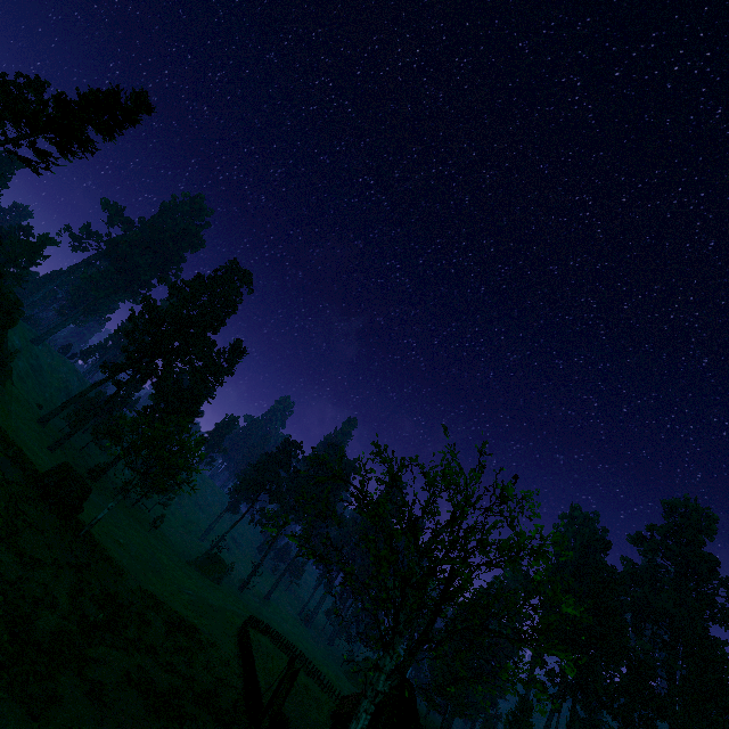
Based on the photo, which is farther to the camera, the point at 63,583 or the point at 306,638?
the point at 306,638

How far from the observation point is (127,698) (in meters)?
14.8

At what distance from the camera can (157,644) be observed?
21.5 m

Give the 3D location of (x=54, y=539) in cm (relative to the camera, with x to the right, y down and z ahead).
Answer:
(-1859, 1047, 2183)

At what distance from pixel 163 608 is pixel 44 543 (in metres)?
11.4

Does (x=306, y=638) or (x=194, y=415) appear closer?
(x=194, y=415)

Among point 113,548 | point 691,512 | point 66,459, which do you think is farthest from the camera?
point 691,512

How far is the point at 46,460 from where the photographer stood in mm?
35125

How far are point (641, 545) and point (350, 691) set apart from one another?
6377cm

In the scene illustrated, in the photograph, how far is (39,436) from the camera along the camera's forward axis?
153 ft

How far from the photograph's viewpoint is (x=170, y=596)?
35.5 metres

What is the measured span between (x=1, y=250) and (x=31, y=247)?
4.46m

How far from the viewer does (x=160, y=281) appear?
207 ft

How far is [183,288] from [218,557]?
48.6 metres

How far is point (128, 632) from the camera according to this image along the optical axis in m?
19.9

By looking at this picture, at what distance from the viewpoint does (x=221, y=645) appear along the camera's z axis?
3139cm

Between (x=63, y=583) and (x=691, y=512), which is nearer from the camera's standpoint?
(x=63, y=583)

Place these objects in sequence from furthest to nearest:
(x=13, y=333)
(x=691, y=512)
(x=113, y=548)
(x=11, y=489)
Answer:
(x=691, y=512)
(x=13, y=333)
(x=113, y=548)
(x=11, y=489)

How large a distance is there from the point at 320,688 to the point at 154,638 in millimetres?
33712

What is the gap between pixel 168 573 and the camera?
43.0 m

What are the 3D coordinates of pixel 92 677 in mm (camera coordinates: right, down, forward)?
(-10813, 12445, 14508)

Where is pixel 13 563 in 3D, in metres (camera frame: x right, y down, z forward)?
(-16.45, 9.30, 17.06)

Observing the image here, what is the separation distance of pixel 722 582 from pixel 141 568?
96.7 metres
